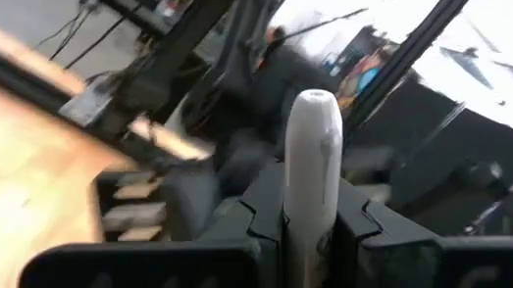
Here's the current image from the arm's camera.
To aim at the pale grey pen located at (311,147), where should the TCP go, across and up or down, in cm? Round it.
Right: 0 cm / up: 3 cm.

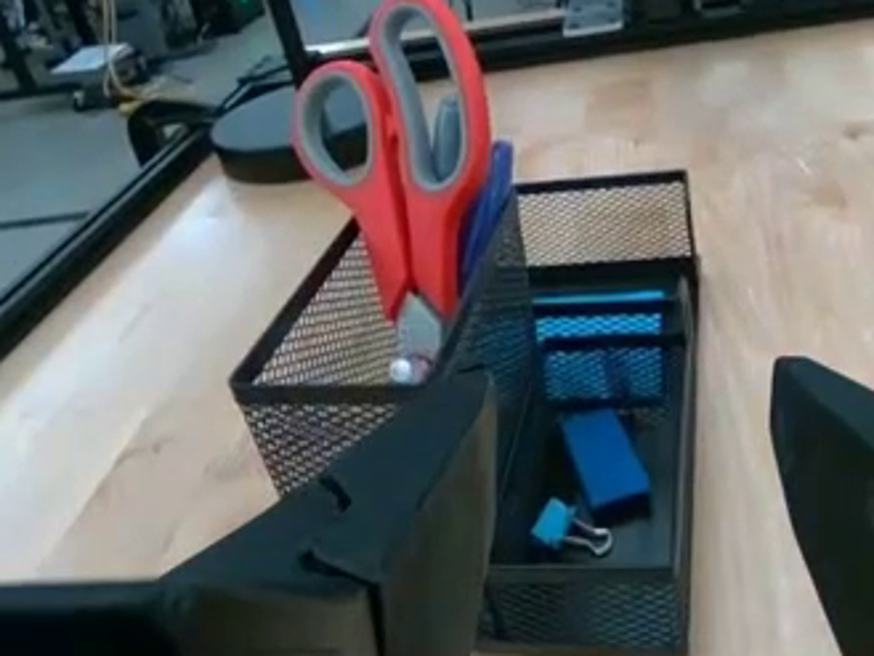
To aim at the blue binder clip located at (561,524), where should the TCP go, across and up or down, in cm? Round it.
Left: 1 cm / down: 13 cm.

